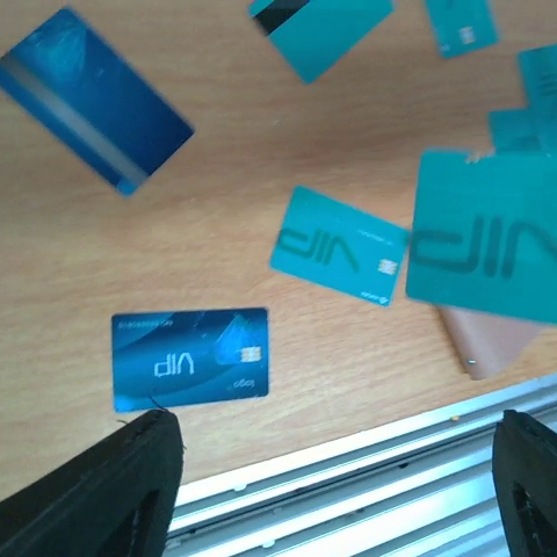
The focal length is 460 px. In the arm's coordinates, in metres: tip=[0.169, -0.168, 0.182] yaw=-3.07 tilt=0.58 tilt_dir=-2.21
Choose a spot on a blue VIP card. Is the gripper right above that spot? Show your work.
Blue VIP card: at (63, 74)
Where the gripper would land: (216, 326)
Gap right in the picture ≈ -0.077 m
Gap up in the picture ≈ 0.131 m
Picture right, in the arm's axes = (cos(yaw), sin(yaw)) = (cos(-3.07), sin(-3.07)) = (-0.997, -0.072)
Picture up, in the arm's axes = (-sin(yaw), cos(yaw)) = (0.072, -0.997)
Move = gap right × picture right + gap up × picture up = -0.077 × (-0.997, -0.072) + 0.131 × (0.072, -0.997) = (0.086, -0.125) m
Goal = tip + move = (0.169, -0.168) + (0.086, -0.125) = (0.255, -0.293) m
Distance to move = √(0.086² + (-0.125)²) = 0.152 m
Lined up (within 0.02 m)? 0.152 ≥ 0.02, so no
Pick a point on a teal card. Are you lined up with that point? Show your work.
Teal card: at (333, 246)
Where the gripper would land: (216, 326)
Gap right in the picture ≈ 0.072 m
Gap up in the picture ≈ 0.048 m
Picture right, in the arm's axes = (cos(yaw), sin(yaw)) = (cos(-3.07), sin(-3.07)) = (-0.997, -0.072)
Picture up, in the arm's axes = (-sin(yaw), cos(yaw)) = (0.072, -0.997)
Move = gap right × picture right + gap up × picture up = 0.072 × (-0.997, -0.072) + 0.048 × (0.072, -0.997) = (-0.068, -0.053) m
Goal = tip + move = (0.169, -0.168) + (-0.068, -0.053) = (0.101, -0.221) m
Distance to move = √((-0.068)² + (-0.053)²) = 0.086 m
Lined up (within 0.02 m)? 0.086 ≥ 0.02, so no
